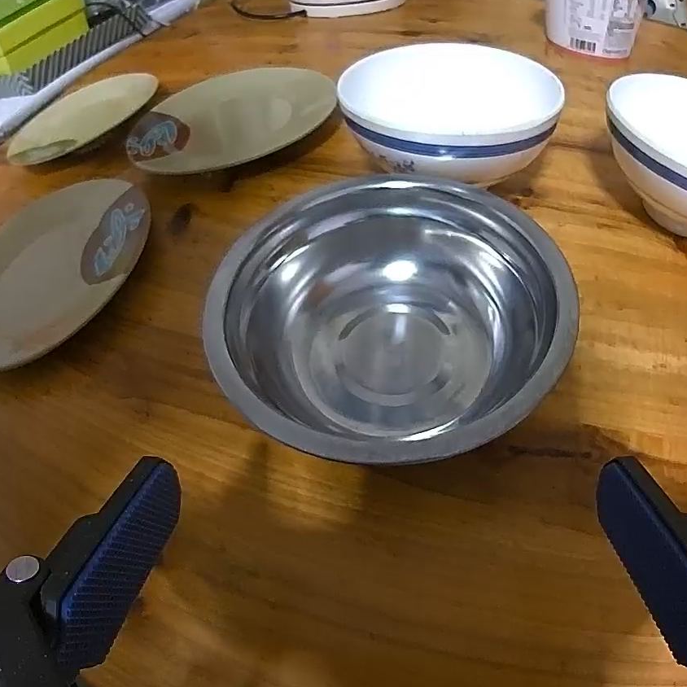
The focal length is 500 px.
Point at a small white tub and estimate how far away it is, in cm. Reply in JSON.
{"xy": [596, 0], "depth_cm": 34.5}
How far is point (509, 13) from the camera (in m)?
0.486
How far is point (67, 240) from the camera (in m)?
0.261
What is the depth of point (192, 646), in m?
0.129
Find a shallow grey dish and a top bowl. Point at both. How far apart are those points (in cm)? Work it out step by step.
Shallow grey dish: pixel (383, 319), depth ≈ 20.4 cm
Top bowl: pixel (451, 110), depth ≈ 25.9 cm
Difference across the image ≈ 12.1 cm
Depth difference = 25.9 - 20.4 = 5.5 cm
Straight-line distance = √(difference across the image² + depth difference²) = √(12.1² + 5.5²) = 13.3 cm
